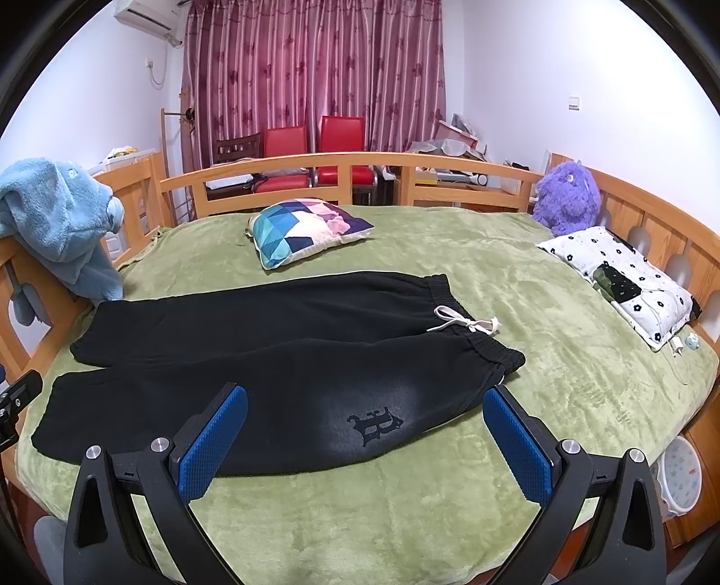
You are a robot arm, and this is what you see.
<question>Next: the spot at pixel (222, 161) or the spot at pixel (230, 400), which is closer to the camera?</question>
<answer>The spot at pixel (230, 400).</answer>
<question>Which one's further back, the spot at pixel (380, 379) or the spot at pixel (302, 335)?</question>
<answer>The spot at pixel (302, 335).</answer>
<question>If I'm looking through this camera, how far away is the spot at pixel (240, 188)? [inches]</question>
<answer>65.7 inches.</answer>
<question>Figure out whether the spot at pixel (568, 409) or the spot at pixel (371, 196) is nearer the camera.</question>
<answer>The spot at pixel (568, 409).</answer>
